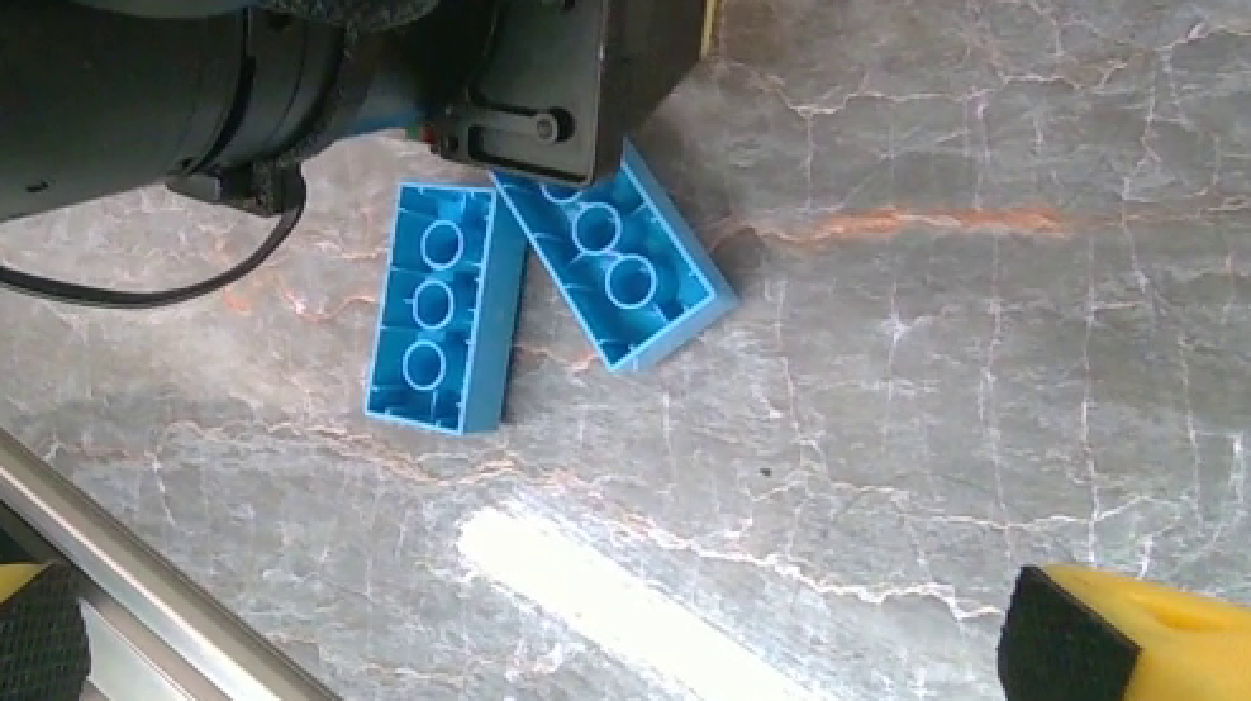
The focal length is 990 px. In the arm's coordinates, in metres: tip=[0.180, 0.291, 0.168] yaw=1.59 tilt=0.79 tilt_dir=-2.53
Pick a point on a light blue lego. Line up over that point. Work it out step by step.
Light blue lego: pixel (452, 297)
Going straight down, the gripper lands at: (870, 493)
Error right in the image ≈ -0.098 m
Error up in the image ≈ 0.048 m
Image right, in the arm's axes = (cos(yaw), sin(yaw)) = (cos(1.59), sin(1.59)) = (-0.019, 1.000)
Image up, in the arm's axes = (-sin(yaw), cos(yaw)) = (-1.000, -0.019)
Move = error right × image right + error up × image up = -0.098 × (-0.019, 1.000) + 0.048 × (-1.000, -0.019) = (-0.046, -0.099) m
Target = tip + move = (0.180, 0.291) + (-0.046, -0.099) = (0.134, 0.192) m
Length of the move = √((-0.046)² + (-0.099)²) = 0.109 m
Lined up before the move (within 0.02 m)? 0.109 ≥ 0.02, so no
